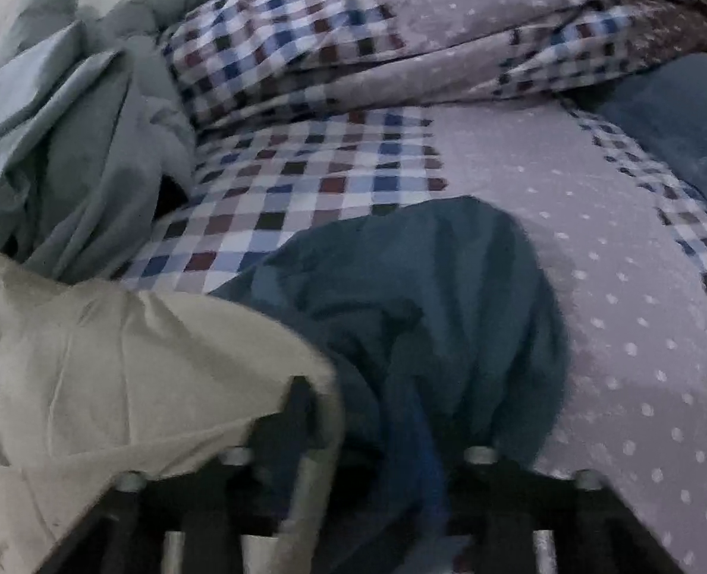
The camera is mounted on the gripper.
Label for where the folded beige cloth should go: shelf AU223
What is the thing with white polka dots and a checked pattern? A patterned bed cover or sheet
Pixel <275, 290> — depth? 0.205m
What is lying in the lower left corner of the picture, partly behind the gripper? A beige piece of fabric
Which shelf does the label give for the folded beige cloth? The label says the beige cloth should go on shelf AU223.
If I drew a straight line from pixel <275, 290> to pixel <56, 344>, how long would it be? 0.134m
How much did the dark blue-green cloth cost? The photo doesn't show what the dark blue-green cloth cost, so I can't tell.
